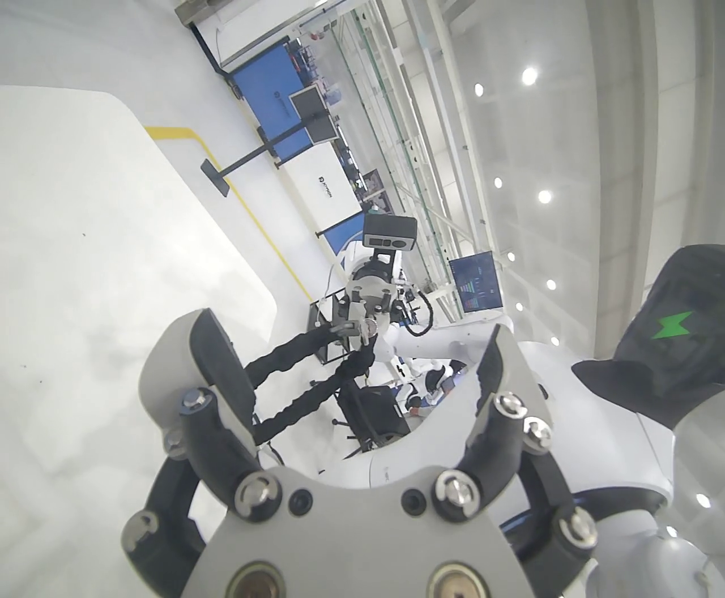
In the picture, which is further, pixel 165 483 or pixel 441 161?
pixel 441 161

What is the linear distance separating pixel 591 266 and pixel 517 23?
3672 mm

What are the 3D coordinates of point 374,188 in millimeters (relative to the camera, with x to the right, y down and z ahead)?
(364, -2723, 5956)

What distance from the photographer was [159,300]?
0.424 meters

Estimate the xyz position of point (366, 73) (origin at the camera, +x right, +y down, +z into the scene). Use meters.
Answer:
(0.149, -4.332, 4.719)

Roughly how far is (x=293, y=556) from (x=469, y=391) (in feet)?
1.577

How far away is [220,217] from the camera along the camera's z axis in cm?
217.6

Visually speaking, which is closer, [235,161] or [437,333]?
[437,333]

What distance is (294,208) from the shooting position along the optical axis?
4.104m

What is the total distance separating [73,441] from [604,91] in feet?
16.743

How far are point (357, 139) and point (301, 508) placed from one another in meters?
6.326

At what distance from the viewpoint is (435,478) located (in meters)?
0.062

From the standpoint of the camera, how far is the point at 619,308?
167.93 inches

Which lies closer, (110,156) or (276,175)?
(110,156)

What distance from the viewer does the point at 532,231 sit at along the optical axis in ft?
16.048

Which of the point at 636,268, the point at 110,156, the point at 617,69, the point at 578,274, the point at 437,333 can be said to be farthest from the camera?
the point at 578,274

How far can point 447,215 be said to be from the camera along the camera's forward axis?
613.9 centimetres

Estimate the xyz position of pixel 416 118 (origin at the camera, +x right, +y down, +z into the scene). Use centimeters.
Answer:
(112.2, -377.8, 514.1)

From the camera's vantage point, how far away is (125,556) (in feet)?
0.788

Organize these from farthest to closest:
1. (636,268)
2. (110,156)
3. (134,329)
(636,268) > (110,156) > (134,329)

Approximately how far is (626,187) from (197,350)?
5204 mm

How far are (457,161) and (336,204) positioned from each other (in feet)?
8.228

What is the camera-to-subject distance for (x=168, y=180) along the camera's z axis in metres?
0.565
